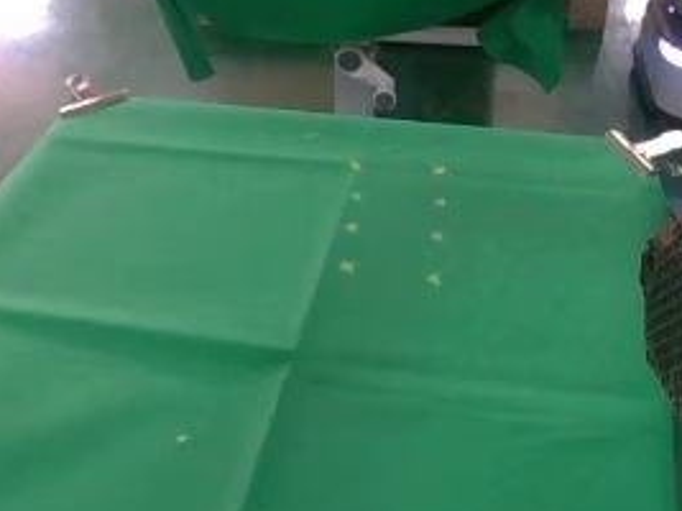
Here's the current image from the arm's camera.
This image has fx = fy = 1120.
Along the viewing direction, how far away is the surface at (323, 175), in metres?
1.029 metres
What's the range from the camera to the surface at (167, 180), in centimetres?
100.9 centimetres
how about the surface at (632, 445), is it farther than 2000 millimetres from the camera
No
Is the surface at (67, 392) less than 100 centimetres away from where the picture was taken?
Yes
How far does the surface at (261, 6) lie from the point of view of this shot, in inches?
60.7 inches
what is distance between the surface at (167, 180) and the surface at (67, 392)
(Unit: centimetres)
28.1 centimetres
